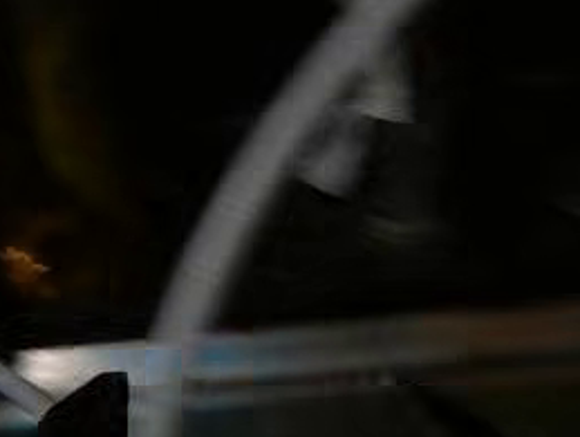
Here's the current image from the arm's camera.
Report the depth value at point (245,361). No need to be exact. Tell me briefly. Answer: Around 39 centimetres.
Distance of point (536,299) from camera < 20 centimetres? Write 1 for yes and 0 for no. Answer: 0
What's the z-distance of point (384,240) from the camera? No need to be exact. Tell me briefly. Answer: Estimated at 42 centimetres.
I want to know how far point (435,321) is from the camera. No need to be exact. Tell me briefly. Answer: Around 39 centimetres.
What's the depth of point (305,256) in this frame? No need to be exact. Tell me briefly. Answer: Estimated at 41 centimetres.
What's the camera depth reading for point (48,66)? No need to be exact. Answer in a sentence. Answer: That's 37 centimetres.
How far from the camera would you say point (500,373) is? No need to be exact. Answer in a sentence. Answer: It's about 38 centimetres away.
